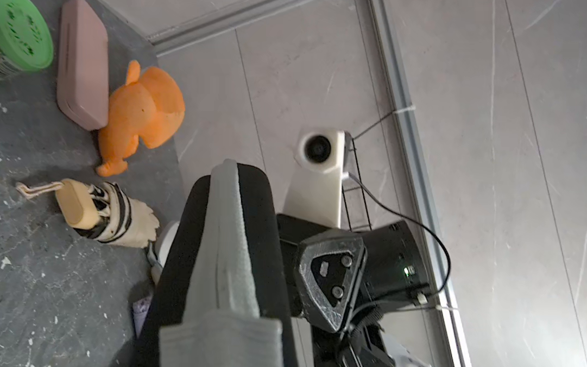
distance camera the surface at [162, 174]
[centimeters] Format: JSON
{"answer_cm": 66.9}
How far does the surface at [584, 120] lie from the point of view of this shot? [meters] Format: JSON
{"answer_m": 0.792}
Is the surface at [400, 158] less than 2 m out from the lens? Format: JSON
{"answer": true}
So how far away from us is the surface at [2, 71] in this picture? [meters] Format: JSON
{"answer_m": 0.290}
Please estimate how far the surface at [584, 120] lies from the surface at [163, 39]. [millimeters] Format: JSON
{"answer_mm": 829}
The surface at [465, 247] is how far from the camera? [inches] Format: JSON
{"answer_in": 31.5}
